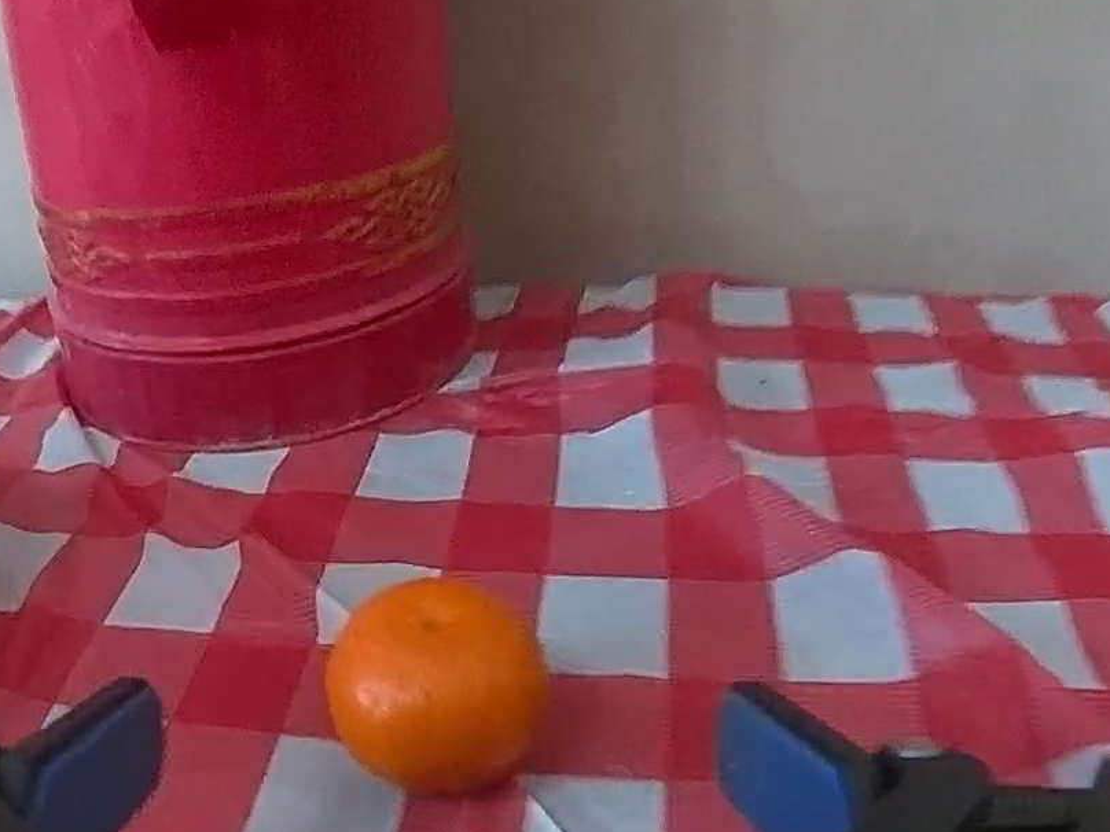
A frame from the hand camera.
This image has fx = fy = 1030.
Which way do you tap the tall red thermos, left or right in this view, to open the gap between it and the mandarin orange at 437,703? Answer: Left
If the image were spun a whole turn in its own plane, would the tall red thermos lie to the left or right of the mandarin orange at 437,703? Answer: Left
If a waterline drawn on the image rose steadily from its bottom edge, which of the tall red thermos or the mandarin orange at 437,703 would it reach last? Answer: The tall red thermos
